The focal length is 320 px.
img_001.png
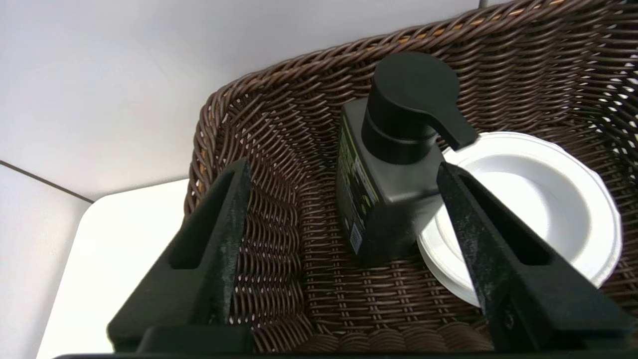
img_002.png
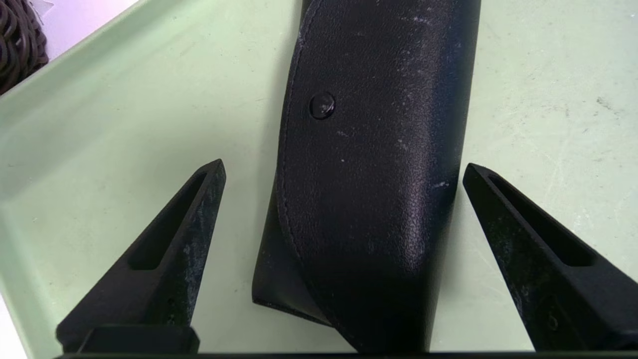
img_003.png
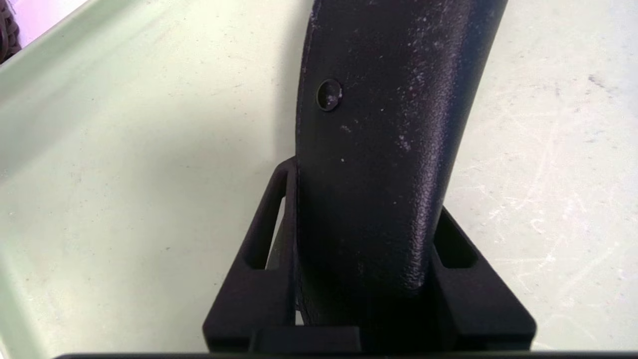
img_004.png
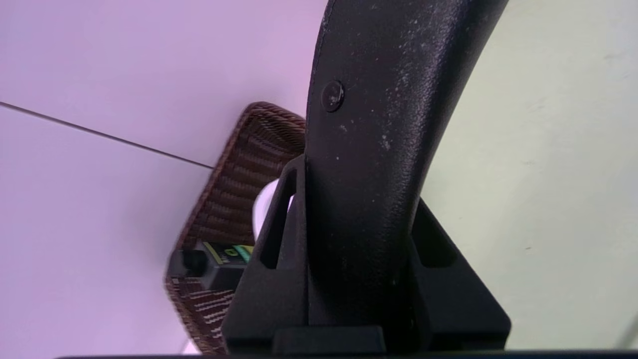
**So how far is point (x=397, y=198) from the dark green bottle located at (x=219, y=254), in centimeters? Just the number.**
38

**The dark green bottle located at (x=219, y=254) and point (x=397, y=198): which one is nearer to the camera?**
point (x=397, y=198)

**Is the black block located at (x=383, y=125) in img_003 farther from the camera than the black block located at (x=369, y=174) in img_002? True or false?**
False

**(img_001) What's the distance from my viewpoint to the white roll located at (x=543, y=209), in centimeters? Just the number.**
19

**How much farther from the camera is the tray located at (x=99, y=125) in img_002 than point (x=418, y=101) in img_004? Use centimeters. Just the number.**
9

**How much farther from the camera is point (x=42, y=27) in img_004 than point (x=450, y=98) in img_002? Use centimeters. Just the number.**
19

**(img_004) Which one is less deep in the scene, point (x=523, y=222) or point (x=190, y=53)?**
point (x=523, y=222)

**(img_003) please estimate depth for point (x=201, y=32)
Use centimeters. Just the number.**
15

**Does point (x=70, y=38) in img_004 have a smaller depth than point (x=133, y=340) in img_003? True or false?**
False

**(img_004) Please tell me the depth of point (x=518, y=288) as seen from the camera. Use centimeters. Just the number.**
28

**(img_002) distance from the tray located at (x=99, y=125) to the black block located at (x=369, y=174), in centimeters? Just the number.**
14

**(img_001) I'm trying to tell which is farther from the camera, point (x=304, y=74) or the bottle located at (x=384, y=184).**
point (x=304, y=74)

